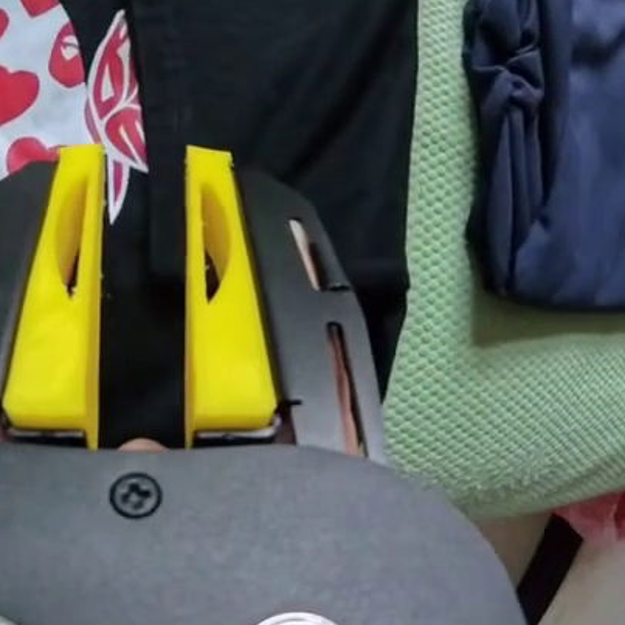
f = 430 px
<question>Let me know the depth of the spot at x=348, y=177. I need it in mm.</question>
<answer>239 mm</answer>
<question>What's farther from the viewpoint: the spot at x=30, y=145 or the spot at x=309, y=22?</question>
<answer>the spot at x=309, y=22</answer>
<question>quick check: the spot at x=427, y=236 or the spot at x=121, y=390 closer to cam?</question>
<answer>the spot at x=121, y=390</answer>
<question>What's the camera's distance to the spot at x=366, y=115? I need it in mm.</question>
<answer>241 mm</answer>
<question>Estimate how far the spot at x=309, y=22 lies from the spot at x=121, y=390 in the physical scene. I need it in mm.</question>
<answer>244 mm</answer>
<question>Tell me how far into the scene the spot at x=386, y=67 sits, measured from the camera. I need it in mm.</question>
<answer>241 mm</answer>
